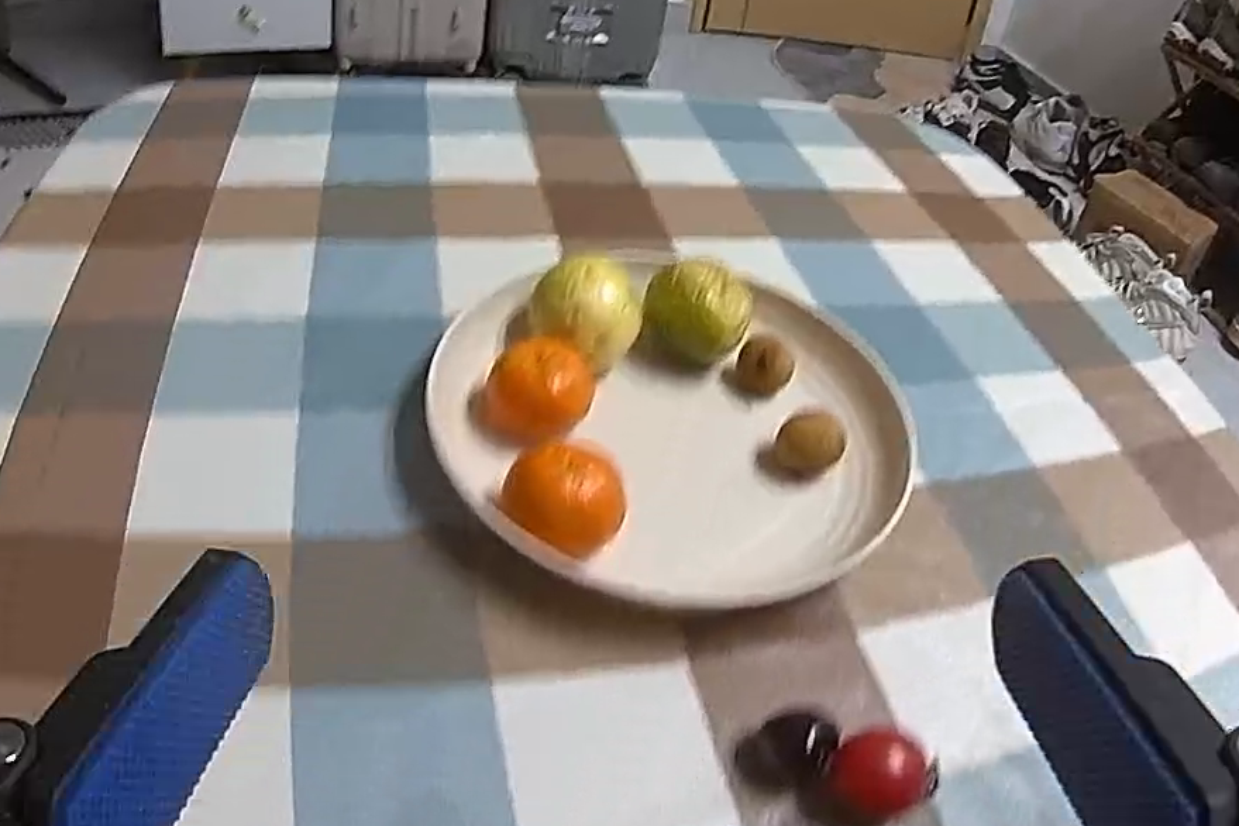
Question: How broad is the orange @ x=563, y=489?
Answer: Approximately 4.9 cm.

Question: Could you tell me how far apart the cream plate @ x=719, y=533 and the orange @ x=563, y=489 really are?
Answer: Approximately 8.3 cm.

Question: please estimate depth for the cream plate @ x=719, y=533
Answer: Approximately 37.5 cm.

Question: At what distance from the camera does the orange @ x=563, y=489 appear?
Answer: Approximately 33.4 cm.

